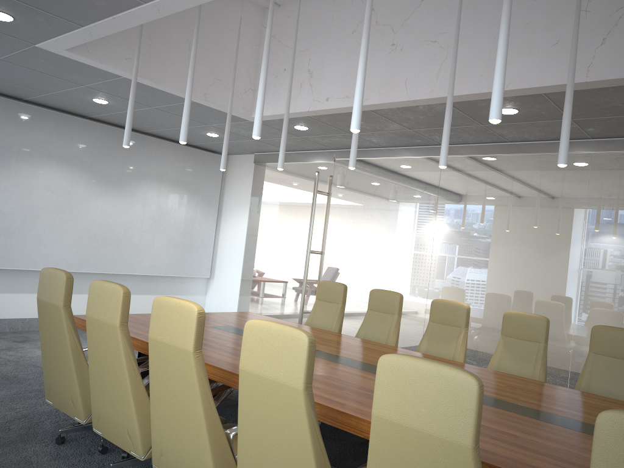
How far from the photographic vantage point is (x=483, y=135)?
23.1 ft

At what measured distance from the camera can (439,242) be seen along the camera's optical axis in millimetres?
7807

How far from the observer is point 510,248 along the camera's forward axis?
23.4 ft

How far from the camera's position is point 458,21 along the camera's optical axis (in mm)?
4804

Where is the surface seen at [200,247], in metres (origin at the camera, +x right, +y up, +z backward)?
(-2.20, -0.27, -10.65)

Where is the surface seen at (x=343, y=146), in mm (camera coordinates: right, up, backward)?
(512, 1428, -8824)

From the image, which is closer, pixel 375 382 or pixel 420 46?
pixel 375 382

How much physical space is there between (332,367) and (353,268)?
464 cm

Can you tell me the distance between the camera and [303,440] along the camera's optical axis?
2.48 metres

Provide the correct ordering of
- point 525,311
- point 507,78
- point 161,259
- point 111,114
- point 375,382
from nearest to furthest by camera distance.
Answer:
point 375,382
point 507,78
point 525,311
point 111,114
point 161,259

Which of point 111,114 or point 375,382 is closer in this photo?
point 375,382

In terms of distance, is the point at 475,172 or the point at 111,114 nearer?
the point at 475,172

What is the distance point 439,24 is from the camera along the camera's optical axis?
18.6ft

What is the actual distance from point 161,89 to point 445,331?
4343 millimetres

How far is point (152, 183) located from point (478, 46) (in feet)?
20.9

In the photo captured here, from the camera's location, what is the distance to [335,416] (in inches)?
120

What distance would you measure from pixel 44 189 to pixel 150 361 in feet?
20.1

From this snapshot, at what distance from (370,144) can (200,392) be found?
6.05m

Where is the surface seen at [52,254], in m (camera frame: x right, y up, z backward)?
(-4.07, -0.32, -8.48)

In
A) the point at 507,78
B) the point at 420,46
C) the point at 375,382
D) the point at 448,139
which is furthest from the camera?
the point at 420,46

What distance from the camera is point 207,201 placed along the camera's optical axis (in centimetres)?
1070

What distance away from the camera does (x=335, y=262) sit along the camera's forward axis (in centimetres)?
900

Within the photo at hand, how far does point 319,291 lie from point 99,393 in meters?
3.49
